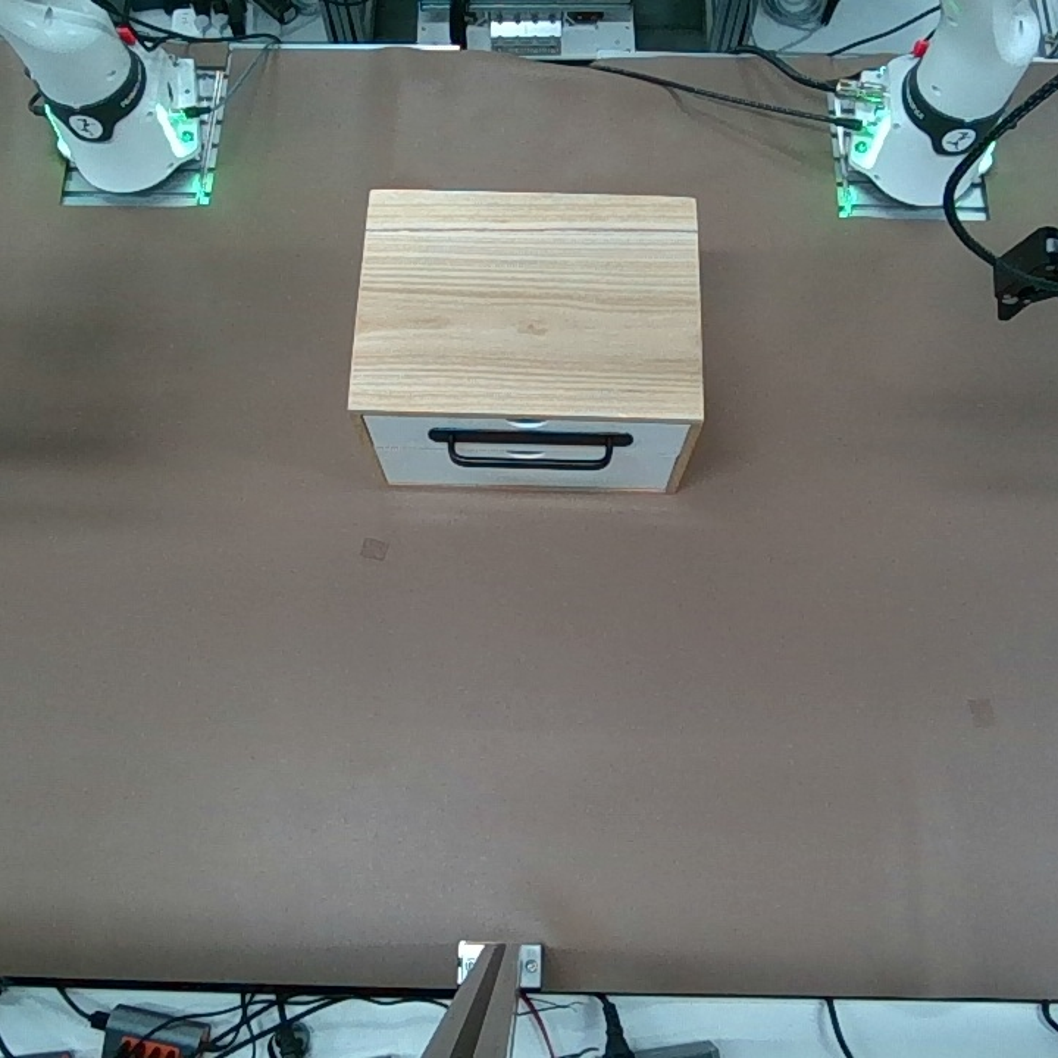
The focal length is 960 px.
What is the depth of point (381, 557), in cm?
111.2
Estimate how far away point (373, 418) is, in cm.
96.0
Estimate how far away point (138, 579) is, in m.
1.100
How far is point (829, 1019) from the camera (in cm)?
95.3
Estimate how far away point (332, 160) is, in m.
1.287
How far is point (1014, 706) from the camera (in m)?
1.050
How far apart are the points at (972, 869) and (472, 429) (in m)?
0.689
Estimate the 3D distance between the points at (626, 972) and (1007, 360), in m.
0.849
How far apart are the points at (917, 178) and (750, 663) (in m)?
0.671
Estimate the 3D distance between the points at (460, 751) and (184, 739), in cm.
30.0
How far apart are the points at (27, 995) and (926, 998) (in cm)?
90.0
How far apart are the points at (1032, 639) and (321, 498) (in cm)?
82.7
